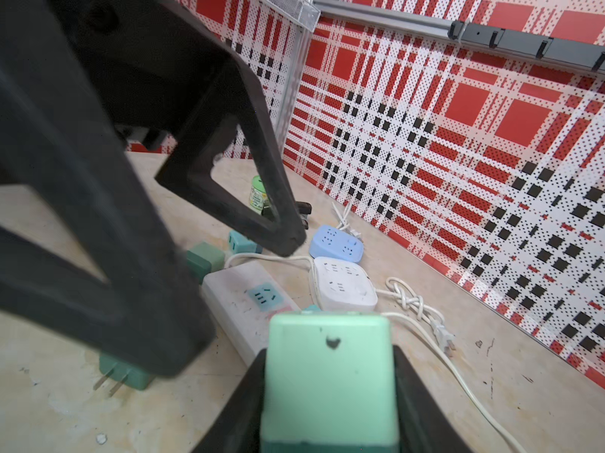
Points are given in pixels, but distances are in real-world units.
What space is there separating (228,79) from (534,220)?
64.2 cm

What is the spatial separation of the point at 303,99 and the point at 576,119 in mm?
689

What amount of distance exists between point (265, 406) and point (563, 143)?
654mm

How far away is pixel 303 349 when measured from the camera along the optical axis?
79 mm

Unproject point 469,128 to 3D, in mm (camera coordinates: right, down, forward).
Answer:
(380, -209, 541)

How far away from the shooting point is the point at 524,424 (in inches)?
11.86

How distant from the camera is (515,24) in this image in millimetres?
454

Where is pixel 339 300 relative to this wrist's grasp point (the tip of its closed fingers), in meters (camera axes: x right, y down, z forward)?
(0.046, 0.047, 0.255)

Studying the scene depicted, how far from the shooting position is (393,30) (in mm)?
611

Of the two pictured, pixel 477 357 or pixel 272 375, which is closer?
pixel 272 375

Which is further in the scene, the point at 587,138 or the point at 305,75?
the point at 305,75

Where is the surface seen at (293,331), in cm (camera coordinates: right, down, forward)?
(-0.2, 3.1, 8.1)

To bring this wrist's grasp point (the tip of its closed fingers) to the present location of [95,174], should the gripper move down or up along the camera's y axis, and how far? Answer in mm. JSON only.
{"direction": "up", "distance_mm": 56}

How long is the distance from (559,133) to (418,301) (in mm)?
413

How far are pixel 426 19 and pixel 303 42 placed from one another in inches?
14.92

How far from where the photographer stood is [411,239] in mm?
682

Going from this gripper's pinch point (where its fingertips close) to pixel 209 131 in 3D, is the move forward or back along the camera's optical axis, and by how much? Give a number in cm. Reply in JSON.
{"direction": "forward", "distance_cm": 2.4}

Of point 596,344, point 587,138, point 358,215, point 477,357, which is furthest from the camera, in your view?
point 358,215

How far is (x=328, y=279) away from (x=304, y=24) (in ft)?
2.308

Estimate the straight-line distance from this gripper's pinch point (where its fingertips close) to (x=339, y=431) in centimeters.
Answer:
2.4

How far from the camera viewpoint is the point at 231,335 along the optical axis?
284 mm

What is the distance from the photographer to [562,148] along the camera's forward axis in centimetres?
44.0

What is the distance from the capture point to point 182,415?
222 millimetres

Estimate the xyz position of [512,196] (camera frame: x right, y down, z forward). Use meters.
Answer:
(0.454, -0.061, 0.507)

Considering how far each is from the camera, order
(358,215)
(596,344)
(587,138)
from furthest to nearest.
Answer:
(358,215) → (596,344) → (587,138)

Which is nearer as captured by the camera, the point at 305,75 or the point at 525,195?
the point at 525,195

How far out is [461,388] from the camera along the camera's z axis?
1.055 feet
